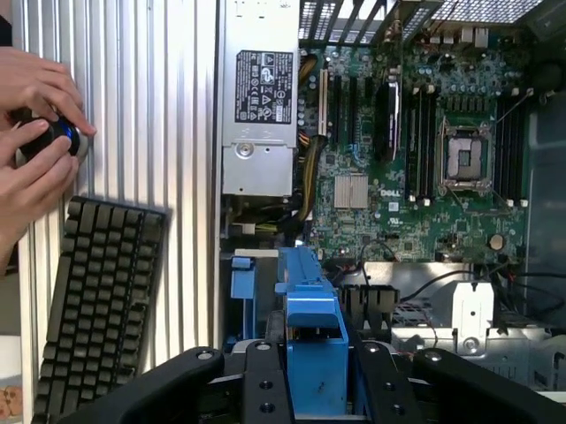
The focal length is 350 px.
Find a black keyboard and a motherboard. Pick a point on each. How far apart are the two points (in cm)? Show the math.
Black keyboard: pixel (110, 243), depth ≈ 44.8 cm
Motherboard: pixel (437, 193), depth ≈ 47.0 cm
Gap in the image plane ≈ 43.7 cm
Depth gap = 47.0 - 44.8 = 2.2 cm
Distance = sqrt(gap in the image plane^2 + depth gap^2) = sqrt(43.7^2 + 2.2^2) = 43.8 cm
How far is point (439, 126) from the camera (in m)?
0.47
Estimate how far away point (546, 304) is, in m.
0.44
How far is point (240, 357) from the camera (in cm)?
10.9
